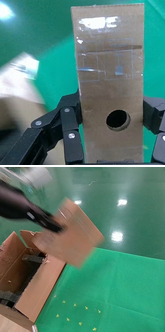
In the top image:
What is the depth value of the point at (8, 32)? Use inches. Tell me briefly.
That's 27.8 inches.

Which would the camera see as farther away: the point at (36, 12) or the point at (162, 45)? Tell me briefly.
I think the point at (36, 12).

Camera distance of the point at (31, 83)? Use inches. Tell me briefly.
About 26.1 inches from the camera.

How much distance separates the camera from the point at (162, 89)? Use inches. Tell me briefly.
About 22.8 inches.

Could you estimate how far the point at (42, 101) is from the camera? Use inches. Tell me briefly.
The depth is 25.4 inches.

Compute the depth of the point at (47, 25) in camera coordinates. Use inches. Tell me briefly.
Maybe 27.2 inches.

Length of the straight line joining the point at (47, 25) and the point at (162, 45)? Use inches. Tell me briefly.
Roughly 18.5 inches in a straight line.

